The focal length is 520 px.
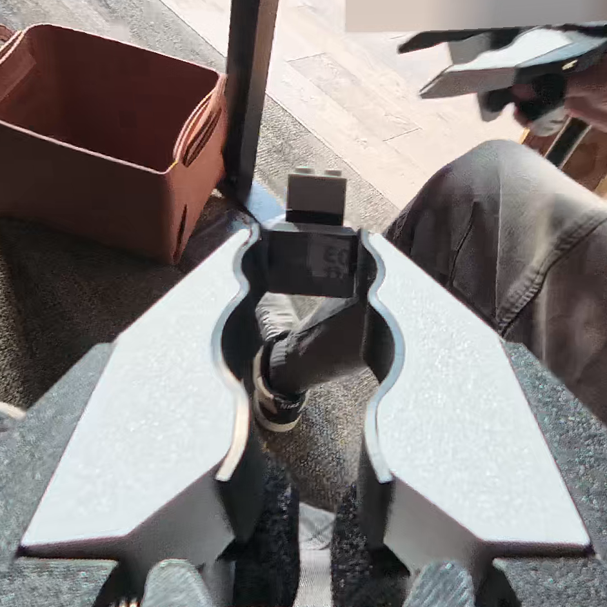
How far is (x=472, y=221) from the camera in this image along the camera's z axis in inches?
16.75

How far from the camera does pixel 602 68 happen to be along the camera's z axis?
373mm

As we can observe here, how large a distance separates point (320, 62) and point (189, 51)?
0.418 m

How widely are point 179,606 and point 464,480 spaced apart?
39 mm

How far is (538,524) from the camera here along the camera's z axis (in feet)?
0.214

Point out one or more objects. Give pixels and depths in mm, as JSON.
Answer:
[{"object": "small grey lego assembly", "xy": [313, 238], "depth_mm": 138}, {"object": "brown bin", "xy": [92, 131], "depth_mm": 1189}, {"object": "black table leg", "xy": [257, 37], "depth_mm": 933}]

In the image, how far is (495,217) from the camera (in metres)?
0.419

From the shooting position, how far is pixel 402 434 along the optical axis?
7.8 centimetres

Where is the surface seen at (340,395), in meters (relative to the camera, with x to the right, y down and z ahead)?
(0.070, 0.167, 0.961)

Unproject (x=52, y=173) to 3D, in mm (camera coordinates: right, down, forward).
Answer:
(-435, -228, 913)

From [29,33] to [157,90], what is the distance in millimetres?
248

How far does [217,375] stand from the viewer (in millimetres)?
89

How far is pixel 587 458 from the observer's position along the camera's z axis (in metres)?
0.073

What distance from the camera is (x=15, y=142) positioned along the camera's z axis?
2.857ft
